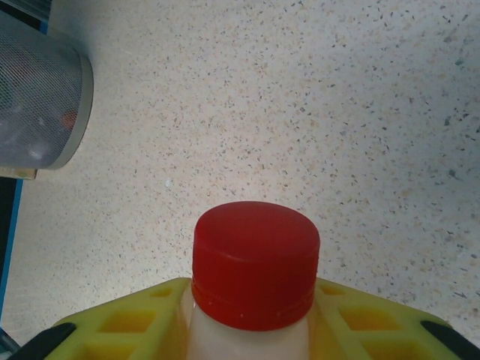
Prompt: narrower than 7 cm, the red cap? Answer in JSON.
Response: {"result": true}

Prompt: What's the camera depth reading for the red cap (centimeters)? A rough figure will do. Answer in JSON.
Response: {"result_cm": 7}

